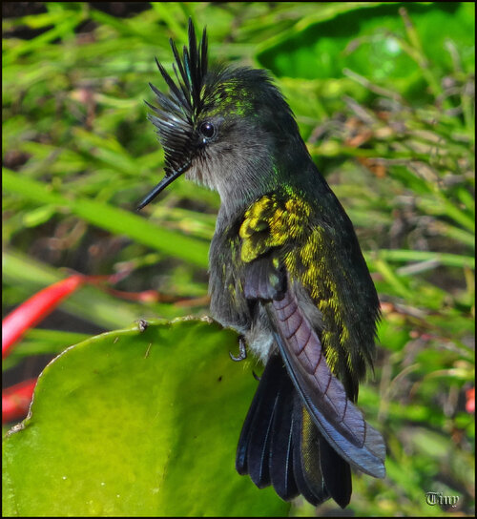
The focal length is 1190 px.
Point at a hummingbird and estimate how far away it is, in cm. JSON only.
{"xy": [276, 276], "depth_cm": 18.9}
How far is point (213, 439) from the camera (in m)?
0.17
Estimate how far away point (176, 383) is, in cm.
15.8
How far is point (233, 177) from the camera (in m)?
0.21
